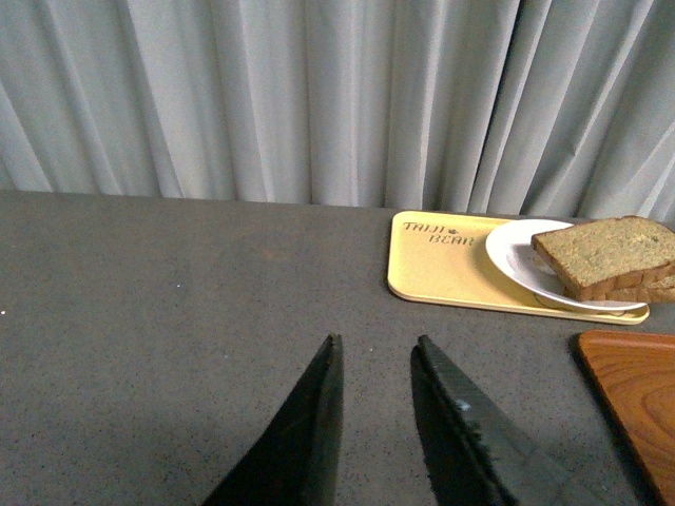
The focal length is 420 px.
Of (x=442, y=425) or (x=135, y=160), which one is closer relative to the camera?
(x=442, y=425)

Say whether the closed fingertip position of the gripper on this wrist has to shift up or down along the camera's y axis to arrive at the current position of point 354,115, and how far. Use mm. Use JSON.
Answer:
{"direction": "up", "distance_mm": 242}

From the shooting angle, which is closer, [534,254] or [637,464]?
[637,464]

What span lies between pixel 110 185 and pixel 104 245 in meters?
0.176

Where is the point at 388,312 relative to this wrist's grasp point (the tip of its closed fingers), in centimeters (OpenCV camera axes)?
(5.1, 4.1, 38.7)

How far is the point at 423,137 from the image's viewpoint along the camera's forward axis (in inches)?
25.58

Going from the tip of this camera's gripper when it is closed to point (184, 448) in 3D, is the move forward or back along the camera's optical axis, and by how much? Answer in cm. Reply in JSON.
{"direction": "forward", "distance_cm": 24.1}

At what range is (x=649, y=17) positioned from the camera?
54.4 cm

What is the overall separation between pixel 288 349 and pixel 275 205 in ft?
1.219

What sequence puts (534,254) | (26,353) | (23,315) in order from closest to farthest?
(26,353)
(23,315)
(534,254)

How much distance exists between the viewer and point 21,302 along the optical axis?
0.510 meters

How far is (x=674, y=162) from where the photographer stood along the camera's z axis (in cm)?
63.9

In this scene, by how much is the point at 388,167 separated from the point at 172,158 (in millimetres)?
355

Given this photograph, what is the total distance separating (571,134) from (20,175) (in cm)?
93.3

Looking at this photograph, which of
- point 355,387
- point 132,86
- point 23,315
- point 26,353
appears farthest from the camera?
point 132,86

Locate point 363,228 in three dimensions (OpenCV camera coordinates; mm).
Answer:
(42, -49, 675)

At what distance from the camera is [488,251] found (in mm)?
555

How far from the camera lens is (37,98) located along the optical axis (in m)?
0.674

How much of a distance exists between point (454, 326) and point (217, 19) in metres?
0.511

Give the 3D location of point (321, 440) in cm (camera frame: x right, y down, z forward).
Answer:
(-0.3, 2.9, 6.7)

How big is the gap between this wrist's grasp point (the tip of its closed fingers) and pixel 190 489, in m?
0.288

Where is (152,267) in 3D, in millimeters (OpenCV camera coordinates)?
(-253, 11, 574)

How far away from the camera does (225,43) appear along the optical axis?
590mm

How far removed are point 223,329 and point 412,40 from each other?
17.91 inches

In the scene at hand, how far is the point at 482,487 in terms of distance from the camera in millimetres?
62

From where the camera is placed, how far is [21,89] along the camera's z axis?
0.666 meters

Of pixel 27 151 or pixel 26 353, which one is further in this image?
pixel 27 151
